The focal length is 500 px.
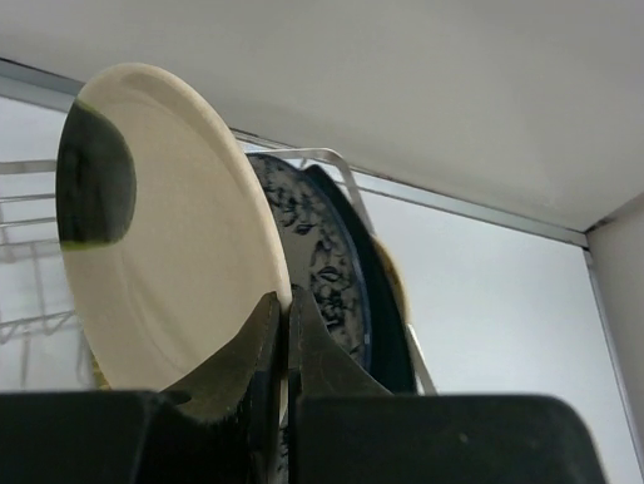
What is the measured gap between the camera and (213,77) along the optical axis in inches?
19.51

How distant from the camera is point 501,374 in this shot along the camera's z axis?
55.5 cm

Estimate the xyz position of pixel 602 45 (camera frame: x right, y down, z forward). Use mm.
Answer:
(264, -185, 470)

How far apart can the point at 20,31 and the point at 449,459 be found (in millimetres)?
542

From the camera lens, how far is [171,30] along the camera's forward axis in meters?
0.45

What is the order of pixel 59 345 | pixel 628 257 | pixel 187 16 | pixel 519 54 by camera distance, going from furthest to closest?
pixel 628 257 > pixel 519 54 > pixel 187 16 > pixel 59 345

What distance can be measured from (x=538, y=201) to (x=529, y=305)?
6.22 inches

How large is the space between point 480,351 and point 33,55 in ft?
1.81

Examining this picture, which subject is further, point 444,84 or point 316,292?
point 444,84

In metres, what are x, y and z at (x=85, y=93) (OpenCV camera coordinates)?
(-0.088, -0.055, 0.181)

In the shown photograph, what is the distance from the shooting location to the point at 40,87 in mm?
468

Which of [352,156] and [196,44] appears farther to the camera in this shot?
[352,156]

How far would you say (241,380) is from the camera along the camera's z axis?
0.267 feet

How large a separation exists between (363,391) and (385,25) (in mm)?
433

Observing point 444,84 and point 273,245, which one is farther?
point 444,84

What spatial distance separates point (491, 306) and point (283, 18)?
395 mm

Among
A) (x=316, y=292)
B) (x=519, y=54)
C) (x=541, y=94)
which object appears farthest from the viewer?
(x=541, y=94)

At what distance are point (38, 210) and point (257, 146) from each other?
0.24m

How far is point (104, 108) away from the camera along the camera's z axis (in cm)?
18.1

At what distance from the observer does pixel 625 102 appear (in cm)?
53.2

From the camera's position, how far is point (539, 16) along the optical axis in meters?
0.44

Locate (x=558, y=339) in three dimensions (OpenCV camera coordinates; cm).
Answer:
(29.2, 12.0, 61.9)

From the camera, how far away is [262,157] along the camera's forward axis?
1.027ft
